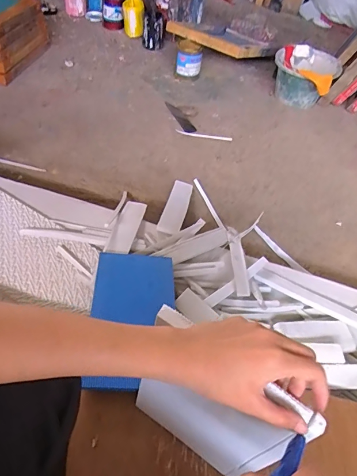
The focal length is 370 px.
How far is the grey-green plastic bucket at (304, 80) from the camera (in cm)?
144.2
